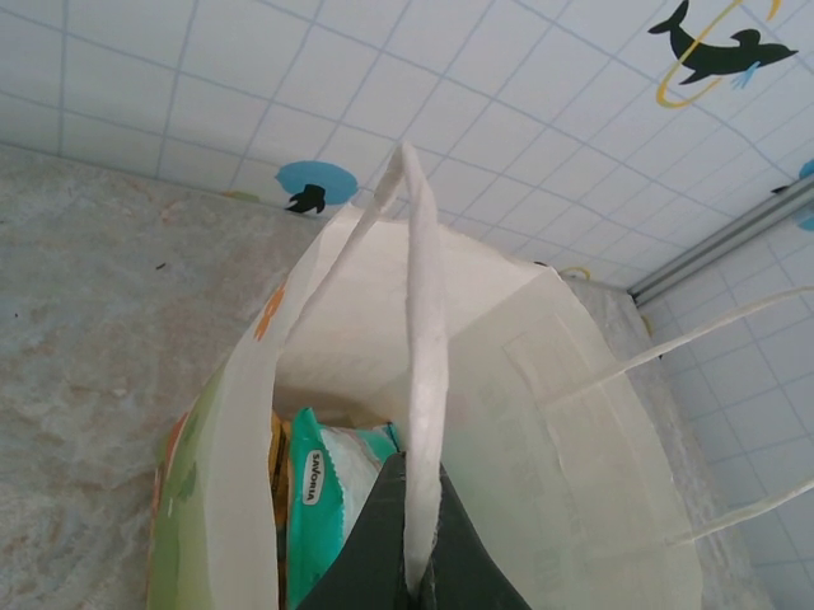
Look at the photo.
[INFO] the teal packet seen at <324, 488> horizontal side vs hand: Left
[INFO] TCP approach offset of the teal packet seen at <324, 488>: 8.6 cm
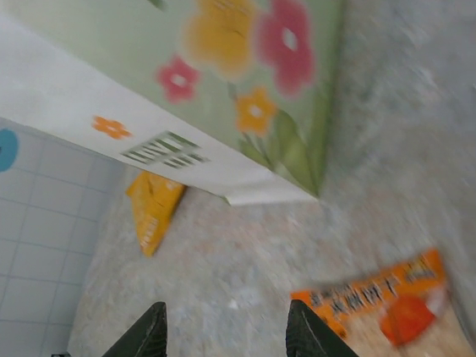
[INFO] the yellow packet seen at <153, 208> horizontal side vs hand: Left
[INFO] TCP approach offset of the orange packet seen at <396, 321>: 6.6 cm
